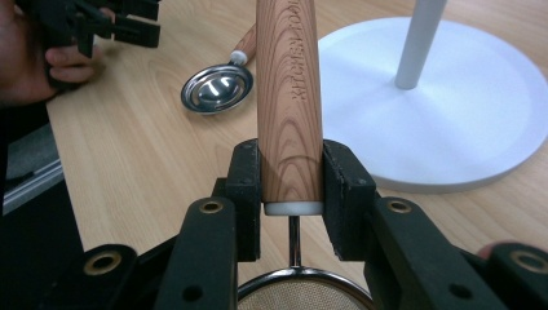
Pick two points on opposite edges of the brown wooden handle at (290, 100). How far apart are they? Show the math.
True size ~ 2.3 cm
Edge pixels: (257, 102), (320, 99)
Apparent size = sqrt((320 - 257)**2 + (102 - 99)**2) = 63 px
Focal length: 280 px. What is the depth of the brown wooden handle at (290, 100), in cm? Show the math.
Distance = focal length * true size / apparent size = 280 * 2.3 / 63 = 10.2 cm
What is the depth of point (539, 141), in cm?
19.4
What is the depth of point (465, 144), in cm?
20.3
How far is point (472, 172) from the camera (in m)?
0.188
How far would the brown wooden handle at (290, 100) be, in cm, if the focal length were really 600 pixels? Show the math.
Distance = focal length * true size / apparent size = 600 * 2.3 / 63 = 21.9 cm
